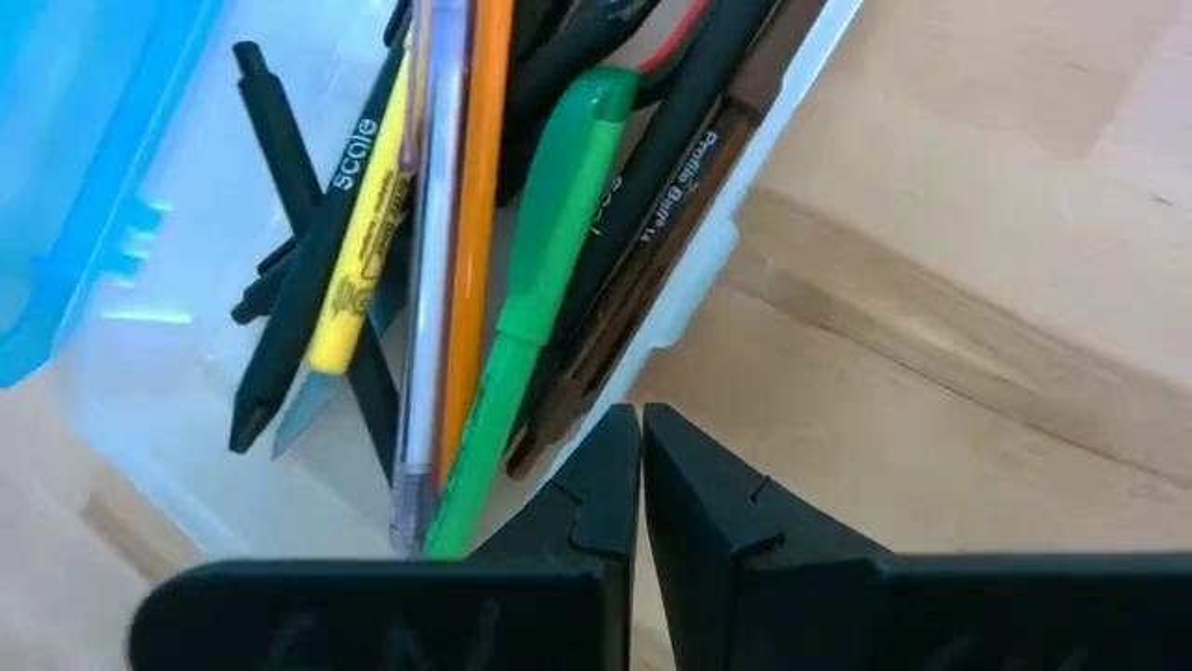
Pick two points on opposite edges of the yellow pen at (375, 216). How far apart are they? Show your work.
True span ≈ 1.0 cm
Edges: (352, 209), (400, 224)
Span in the image = √((400 − 352)² + (224 − 209)²) = 50 px
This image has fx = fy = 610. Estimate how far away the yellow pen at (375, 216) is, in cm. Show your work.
Distance from the camera = focal length × true span / span in the image = 610 × 1.0 / 50 = 12.2 cm
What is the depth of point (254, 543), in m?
0.173
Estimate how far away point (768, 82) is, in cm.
11.5
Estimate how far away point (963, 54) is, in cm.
12.4
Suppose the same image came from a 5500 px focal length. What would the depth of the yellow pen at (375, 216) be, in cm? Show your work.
Distance from the camera = focal length × true span / span in the image = 5500 × 1.0 / 50 = 110.0 cm
